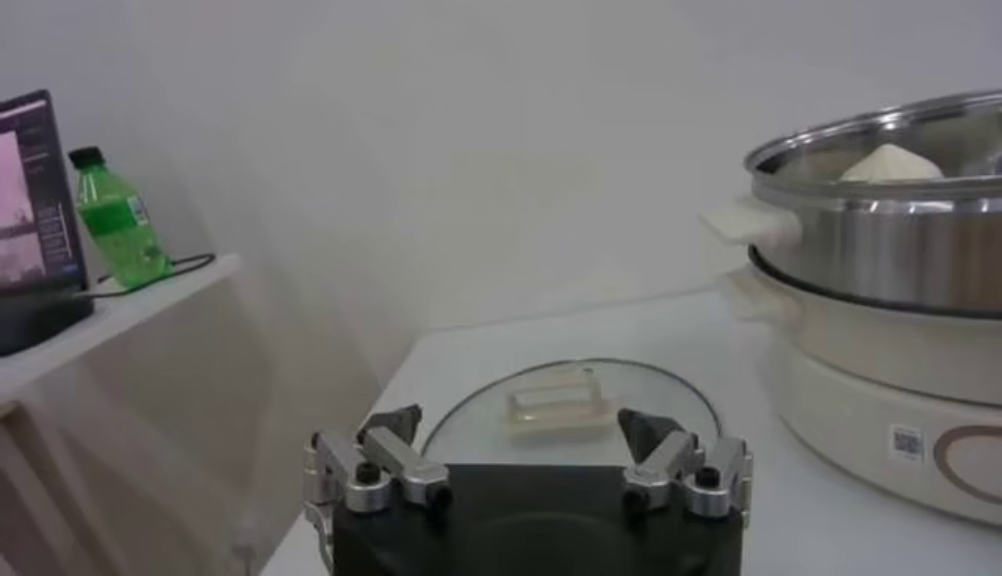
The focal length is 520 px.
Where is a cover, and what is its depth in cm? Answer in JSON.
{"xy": [658, 392], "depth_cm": 52.6}
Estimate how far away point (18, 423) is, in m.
1.102
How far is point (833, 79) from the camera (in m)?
0.589
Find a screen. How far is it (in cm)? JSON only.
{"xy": [32, 204], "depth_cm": 66.5}
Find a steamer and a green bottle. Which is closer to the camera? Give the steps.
Steamer: pixel (877, 251), depth ≈ 28.8 cm
Green bottle: pixel (119, 219), depth ≈ 59.4 cm
Comparison: 28.8 < 59.4
Answer: steamer
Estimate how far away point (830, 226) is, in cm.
30.7
